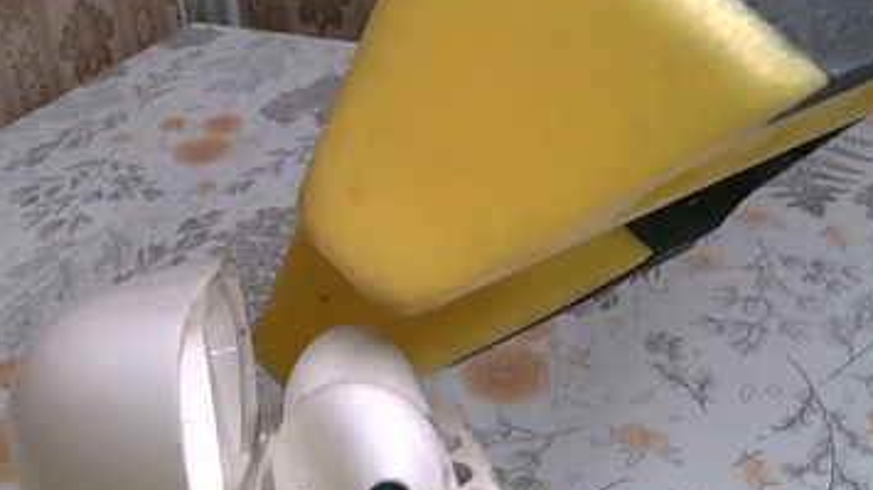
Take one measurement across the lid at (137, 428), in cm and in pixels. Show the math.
Real span ≈ 1.9 cm
Edge pixels: (11, 428), (254, 428)
Span in the image = 254 - 11 = 243 px
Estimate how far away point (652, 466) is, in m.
0.383
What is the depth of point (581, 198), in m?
0.073
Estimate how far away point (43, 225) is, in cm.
59.3
